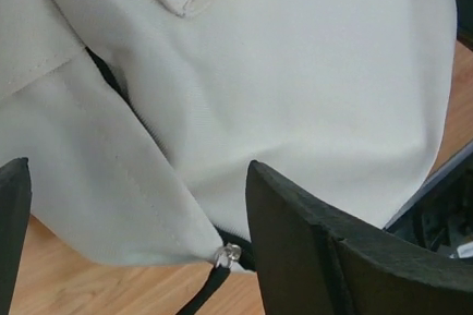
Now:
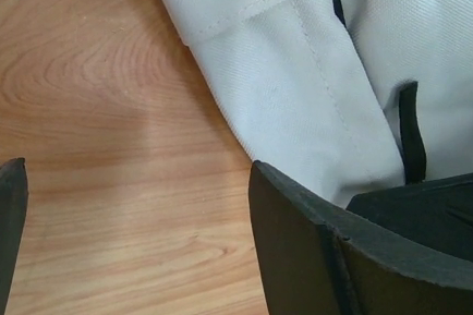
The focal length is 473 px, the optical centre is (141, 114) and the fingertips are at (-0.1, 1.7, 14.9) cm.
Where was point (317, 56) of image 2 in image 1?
[98, 126]
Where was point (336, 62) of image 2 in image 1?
[119, 131]
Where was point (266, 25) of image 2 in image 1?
[35, 99]
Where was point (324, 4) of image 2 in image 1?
[91, 75]
